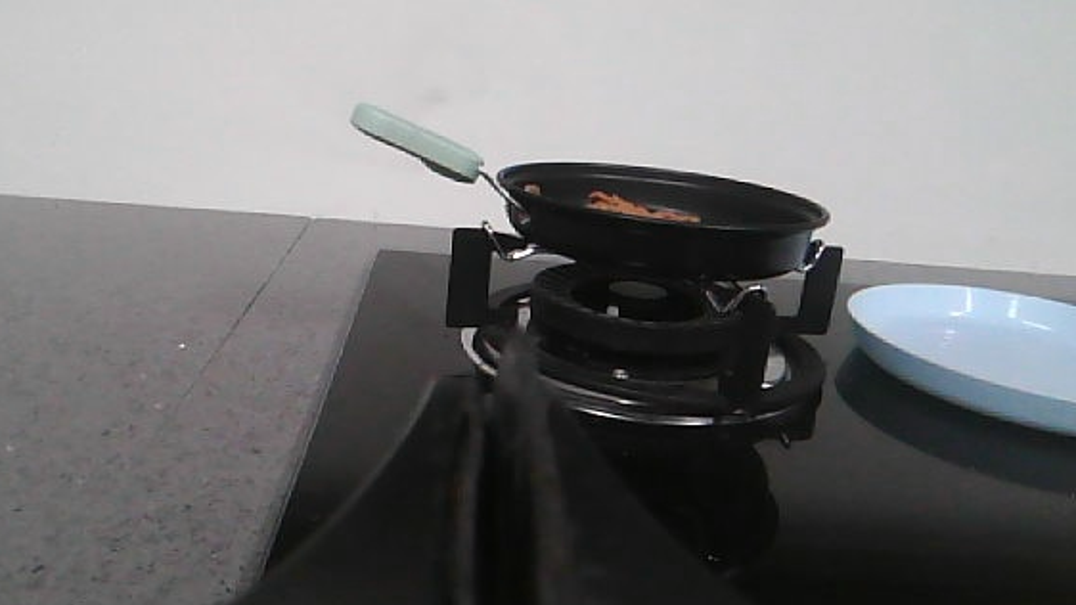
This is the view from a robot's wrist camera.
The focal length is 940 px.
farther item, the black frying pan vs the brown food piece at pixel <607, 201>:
brown food piece
